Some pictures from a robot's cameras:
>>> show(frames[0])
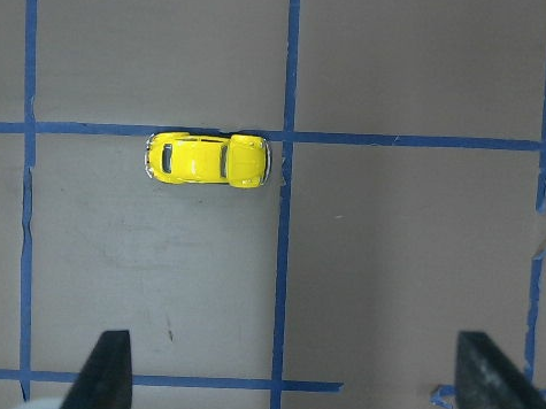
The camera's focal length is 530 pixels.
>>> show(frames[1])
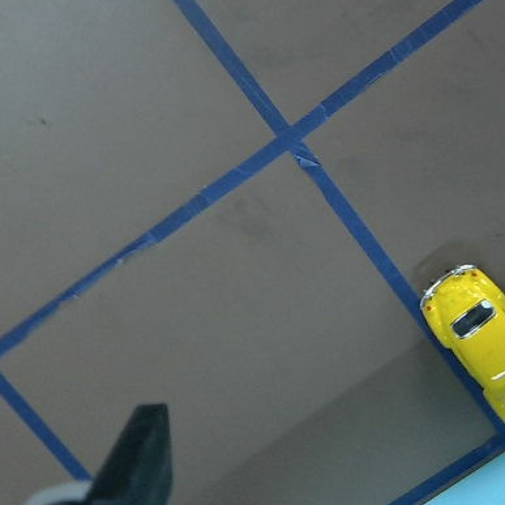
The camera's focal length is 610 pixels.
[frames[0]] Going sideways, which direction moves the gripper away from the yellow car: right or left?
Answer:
right
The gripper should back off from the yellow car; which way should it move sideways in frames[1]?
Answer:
left
